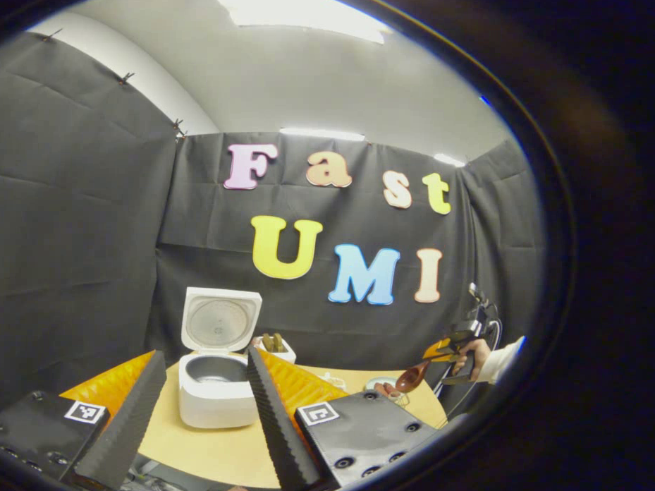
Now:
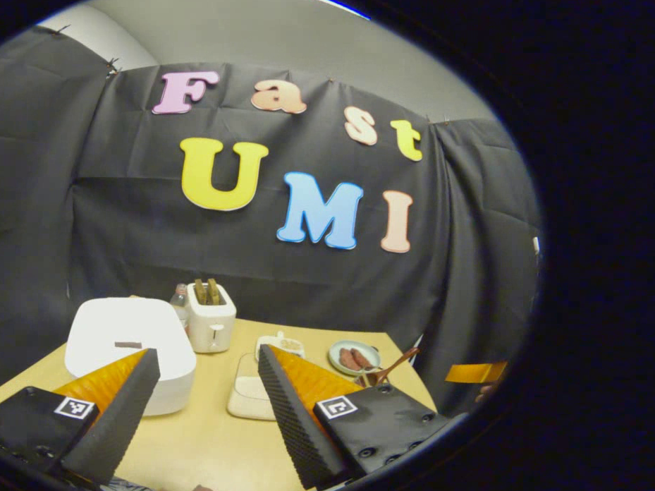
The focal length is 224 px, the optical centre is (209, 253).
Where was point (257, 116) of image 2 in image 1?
[312, 192]
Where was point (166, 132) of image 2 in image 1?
[237, 207]
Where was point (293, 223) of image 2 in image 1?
[342, 287]
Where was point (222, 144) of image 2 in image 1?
[285, 222]
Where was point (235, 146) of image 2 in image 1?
[296, 223]
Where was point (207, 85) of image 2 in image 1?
[268, 160]
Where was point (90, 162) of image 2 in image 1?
[172, 230]
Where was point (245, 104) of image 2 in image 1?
[302, 180]
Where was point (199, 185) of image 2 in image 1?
[267, 258]
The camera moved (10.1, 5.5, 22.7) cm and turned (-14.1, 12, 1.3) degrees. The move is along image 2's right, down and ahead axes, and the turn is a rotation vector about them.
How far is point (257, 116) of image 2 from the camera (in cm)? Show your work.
In image 1: (312, 192)
Lens distortion: too large to triangulate
Estimated depth ≈ 80.1 cm
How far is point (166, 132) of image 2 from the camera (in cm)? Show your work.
In image 1: (237, 207)
Lens distortion: too large to triangulate
Estimated depth ≈ 87.3 cm
